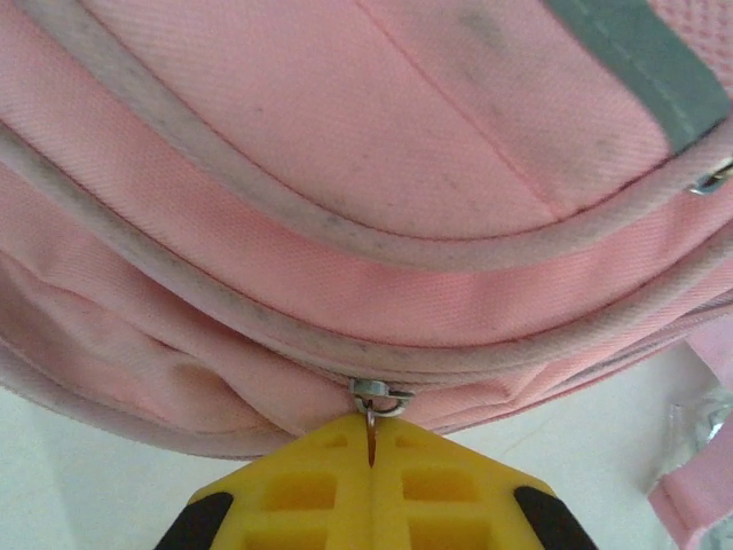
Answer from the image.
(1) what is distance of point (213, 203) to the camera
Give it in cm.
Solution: 7.0 cm
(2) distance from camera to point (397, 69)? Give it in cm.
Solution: 6.5 cm
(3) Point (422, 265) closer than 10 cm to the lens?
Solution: yes
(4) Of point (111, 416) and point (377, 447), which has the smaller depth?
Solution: point (377, 447)
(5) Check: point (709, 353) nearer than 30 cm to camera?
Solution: yes
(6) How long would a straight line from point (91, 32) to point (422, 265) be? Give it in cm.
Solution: 5.7 cm
